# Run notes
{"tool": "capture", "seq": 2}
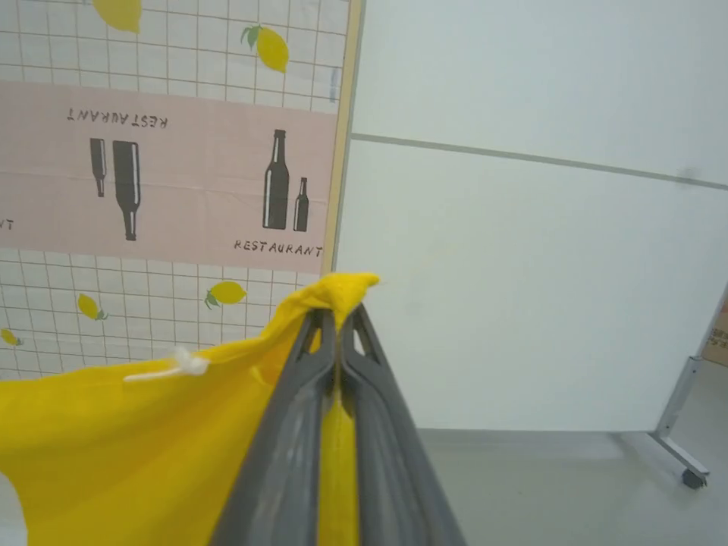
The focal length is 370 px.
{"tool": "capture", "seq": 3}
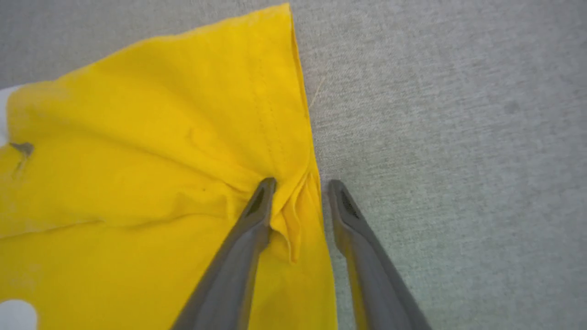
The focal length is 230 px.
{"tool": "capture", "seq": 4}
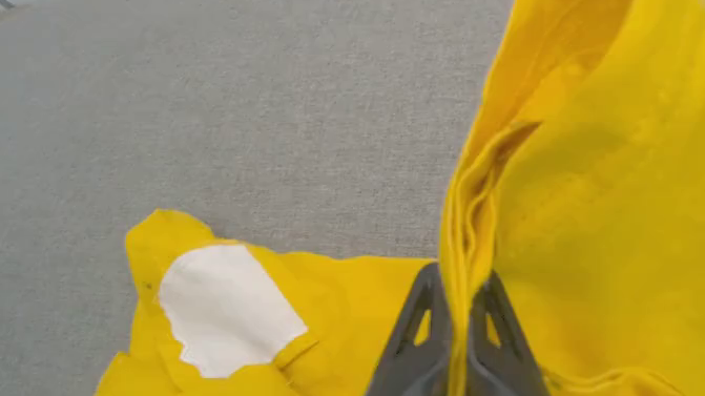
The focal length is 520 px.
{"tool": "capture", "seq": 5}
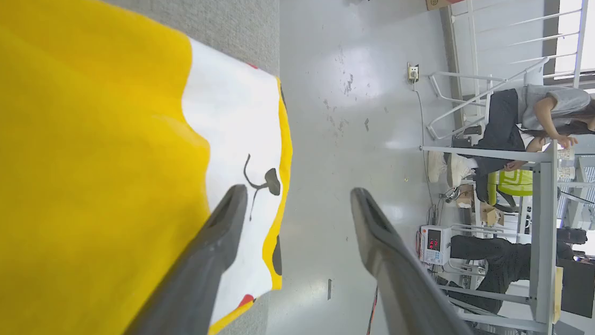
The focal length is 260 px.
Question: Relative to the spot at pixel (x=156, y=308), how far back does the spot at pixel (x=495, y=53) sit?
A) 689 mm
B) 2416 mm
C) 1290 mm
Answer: B)

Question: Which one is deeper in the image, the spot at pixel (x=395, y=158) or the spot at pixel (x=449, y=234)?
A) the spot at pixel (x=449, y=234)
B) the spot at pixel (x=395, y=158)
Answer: A)

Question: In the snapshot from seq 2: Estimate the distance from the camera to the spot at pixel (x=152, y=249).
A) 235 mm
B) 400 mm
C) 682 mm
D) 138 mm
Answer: C)

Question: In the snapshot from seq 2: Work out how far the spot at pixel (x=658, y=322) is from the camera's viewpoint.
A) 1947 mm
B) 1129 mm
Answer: B)

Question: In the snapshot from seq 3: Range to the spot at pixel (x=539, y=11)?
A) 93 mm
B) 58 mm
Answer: A)

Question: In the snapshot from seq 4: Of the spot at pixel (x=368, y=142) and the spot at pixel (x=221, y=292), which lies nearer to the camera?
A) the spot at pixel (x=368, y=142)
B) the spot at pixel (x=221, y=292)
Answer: B)

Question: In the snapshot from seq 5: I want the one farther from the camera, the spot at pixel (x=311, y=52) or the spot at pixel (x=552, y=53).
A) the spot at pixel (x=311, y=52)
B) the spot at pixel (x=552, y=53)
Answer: B)

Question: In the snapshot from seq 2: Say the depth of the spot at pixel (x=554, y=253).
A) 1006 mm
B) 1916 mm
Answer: A)

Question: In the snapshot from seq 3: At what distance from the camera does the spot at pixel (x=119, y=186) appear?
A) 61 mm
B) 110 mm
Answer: B)

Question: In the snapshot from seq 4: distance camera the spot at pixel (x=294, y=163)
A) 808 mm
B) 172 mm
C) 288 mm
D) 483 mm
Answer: C)

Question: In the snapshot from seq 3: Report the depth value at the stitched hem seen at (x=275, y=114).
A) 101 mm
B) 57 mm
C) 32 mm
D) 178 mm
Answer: A)

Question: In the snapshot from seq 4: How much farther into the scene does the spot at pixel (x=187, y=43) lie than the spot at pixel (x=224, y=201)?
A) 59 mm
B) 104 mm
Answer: B)

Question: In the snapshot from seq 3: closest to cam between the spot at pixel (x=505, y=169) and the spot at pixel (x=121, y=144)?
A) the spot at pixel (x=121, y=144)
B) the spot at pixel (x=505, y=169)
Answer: B)

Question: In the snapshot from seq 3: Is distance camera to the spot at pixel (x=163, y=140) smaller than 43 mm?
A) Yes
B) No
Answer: B)

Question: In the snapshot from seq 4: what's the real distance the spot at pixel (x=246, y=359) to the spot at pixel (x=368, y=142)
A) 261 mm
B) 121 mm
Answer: B)

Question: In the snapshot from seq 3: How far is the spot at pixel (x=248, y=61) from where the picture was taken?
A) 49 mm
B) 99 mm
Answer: B)

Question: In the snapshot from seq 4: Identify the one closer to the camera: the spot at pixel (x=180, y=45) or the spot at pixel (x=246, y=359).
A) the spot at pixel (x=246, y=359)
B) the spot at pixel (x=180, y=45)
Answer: A)

